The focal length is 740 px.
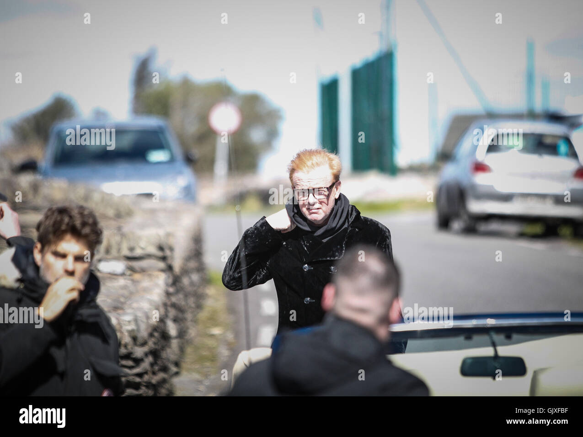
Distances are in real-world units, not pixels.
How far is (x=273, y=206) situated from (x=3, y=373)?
20.6 metres

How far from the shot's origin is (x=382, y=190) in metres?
27.3

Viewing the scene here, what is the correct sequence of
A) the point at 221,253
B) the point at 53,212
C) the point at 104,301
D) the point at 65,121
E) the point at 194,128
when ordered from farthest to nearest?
1. the point at 194,128
2. the point at 221,253
3. the point at 65,121
4. the point at 104,301
5. the point at 53,212

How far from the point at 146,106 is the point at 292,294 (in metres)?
50.7

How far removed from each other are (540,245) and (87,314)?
12.3 meters

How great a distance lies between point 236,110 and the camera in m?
4.29

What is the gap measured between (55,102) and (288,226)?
31.2 metres

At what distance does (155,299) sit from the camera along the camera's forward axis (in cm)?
471

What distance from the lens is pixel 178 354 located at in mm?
5897

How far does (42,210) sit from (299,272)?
4.03 meters

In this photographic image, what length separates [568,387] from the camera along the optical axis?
2.70m

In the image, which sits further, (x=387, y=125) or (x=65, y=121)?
(x=387, y=125)

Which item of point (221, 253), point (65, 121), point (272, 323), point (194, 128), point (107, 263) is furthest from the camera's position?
point (194, 128)

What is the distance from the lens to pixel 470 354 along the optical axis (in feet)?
9.74

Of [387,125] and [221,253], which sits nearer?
[221,253]

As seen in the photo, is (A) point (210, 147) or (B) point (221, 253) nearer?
(B) point (221, 253)

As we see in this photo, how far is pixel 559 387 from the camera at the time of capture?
106 inches

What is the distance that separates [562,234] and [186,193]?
28.5 feet

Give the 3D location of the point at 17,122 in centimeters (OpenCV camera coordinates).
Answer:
(-749, -263, 2015)

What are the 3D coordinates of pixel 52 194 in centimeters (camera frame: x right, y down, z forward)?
(-219, -22, 677)

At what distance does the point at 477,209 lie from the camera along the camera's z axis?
12.2 meters

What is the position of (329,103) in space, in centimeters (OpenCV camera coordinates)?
(29, -87, 558)

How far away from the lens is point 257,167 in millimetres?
47100
